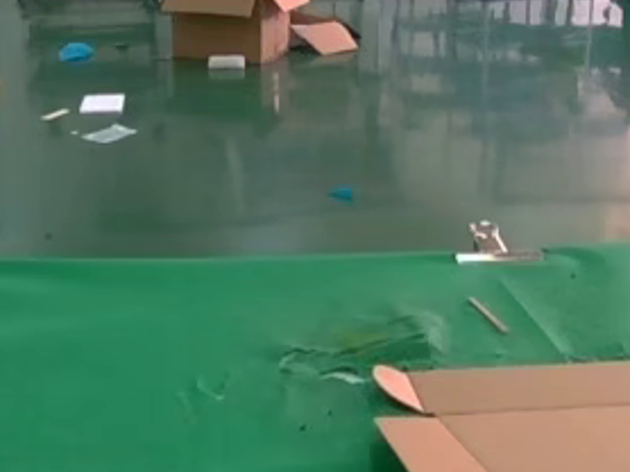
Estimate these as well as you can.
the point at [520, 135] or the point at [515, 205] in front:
The point at [515, 205]
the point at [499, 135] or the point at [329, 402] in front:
The point at [329, 402]
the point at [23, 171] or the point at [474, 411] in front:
The point at [474, 411]
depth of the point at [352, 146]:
330 cm
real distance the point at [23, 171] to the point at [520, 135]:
185 cm
